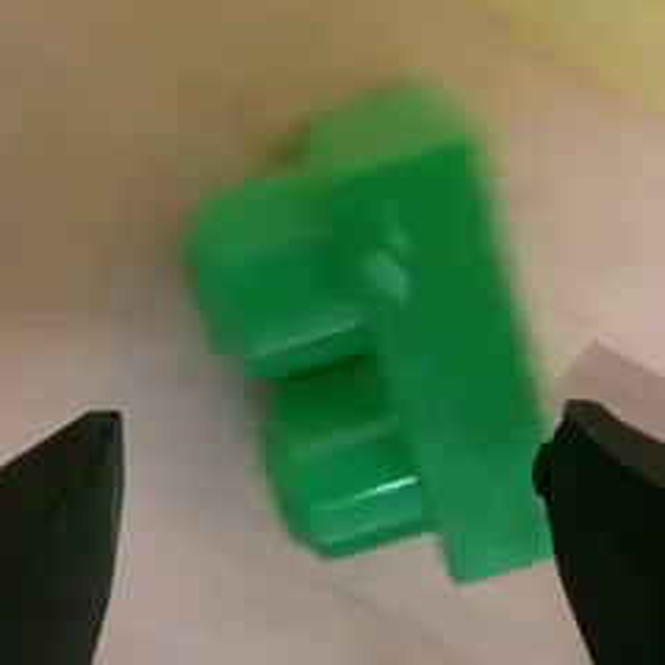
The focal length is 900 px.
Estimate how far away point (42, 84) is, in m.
0.121
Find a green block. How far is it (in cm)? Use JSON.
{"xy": [344, 253], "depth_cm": 11.2}
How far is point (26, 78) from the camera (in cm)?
12.0
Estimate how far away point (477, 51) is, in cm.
13.0
